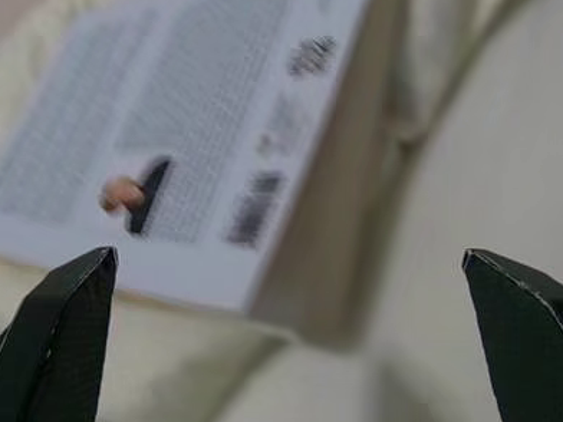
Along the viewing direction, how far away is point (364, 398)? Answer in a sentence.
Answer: The estimated depth of point (364, 398) from the camera is 159 millimeters.
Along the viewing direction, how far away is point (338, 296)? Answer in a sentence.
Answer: The estimated depth of point (338, 296) from the camera is 176 millimeters.
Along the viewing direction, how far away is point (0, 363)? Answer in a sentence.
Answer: The estimated depth of point (0, 363) from the camera is 72 millimeters.
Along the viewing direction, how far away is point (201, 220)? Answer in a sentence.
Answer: The estimated depth of point (201, 220) from the camera is 171 millimeters.
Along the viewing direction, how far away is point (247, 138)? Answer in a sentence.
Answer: The estimated depth of point (247, 138) from the camera is 175 millimeters.
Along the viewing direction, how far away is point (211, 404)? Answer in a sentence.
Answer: The estimated depth of point (211, 404) from the camera is 182 millimeters.
